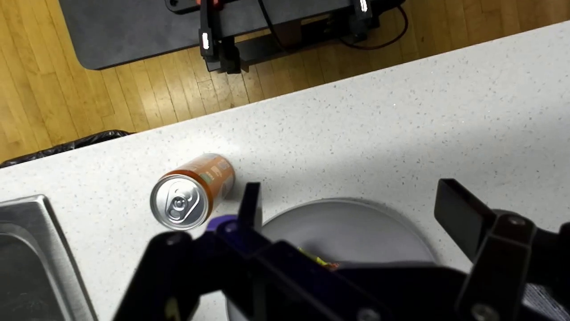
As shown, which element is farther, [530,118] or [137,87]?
[137,87]

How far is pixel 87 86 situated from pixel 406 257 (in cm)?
132.9

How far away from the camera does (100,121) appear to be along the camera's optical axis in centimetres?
128.7

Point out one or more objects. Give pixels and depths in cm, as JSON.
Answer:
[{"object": "gray plate", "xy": [351, 231], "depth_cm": 39.0}, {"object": "orange can", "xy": [193, 192], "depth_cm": 28.9}]

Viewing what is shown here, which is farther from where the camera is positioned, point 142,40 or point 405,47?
point 405,47

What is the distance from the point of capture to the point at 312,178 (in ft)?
1.266

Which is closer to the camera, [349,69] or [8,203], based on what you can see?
[8,203]

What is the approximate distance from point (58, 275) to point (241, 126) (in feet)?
1.034

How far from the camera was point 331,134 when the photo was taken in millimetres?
376

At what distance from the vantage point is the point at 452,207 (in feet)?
0.473

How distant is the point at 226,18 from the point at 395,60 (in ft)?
2.949

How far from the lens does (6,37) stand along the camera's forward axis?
124.5 centimetres

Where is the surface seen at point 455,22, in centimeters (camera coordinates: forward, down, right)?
(114.8, -47.5, 59.2)

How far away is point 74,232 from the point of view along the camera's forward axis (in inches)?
16.35

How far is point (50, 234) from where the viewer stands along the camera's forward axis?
0.415 metres

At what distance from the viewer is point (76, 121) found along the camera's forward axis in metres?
1.291

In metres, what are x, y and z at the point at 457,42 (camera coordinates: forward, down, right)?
(1.159, -0.407, 0.604)

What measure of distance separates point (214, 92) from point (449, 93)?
1009mm
